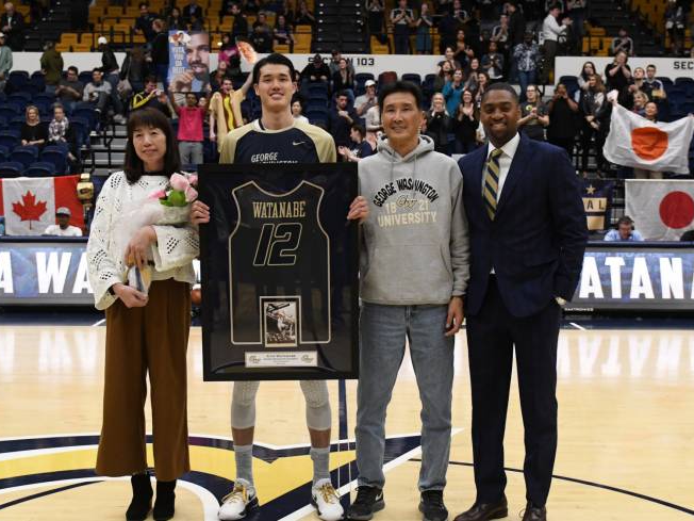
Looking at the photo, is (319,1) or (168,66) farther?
(319,1)

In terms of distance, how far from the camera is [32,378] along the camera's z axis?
296 inches

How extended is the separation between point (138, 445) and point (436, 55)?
14963 millimetres

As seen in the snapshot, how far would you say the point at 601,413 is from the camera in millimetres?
6557

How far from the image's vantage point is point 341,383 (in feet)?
24.9

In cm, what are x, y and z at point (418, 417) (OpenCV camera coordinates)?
(47, 103, 645)

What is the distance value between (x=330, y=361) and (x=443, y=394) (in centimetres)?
54

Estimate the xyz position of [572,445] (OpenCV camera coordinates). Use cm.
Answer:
(133, 109, 578)

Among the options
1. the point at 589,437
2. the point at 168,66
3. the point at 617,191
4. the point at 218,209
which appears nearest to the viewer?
the point at 218,209

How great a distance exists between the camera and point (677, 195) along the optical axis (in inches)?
520

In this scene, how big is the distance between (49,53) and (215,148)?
15.2ft

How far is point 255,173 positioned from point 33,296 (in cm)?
689

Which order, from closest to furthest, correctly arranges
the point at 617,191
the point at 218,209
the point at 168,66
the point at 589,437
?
the point at 218,209 → the point at 589,437 → the point at 617,191 → the point at 168,66

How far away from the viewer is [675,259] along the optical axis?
10676mm

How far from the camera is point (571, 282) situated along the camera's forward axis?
4.23 metres

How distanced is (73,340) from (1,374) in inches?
55.8

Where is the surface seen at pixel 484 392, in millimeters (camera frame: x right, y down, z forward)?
(626, 599, 4452)

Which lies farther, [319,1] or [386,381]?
[319,1]

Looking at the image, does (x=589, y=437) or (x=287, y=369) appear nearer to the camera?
(x=287, y=369)

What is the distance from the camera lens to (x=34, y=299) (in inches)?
414

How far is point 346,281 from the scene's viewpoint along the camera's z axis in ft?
14.5

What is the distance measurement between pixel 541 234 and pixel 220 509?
1.92 m

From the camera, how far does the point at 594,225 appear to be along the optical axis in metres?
13.1
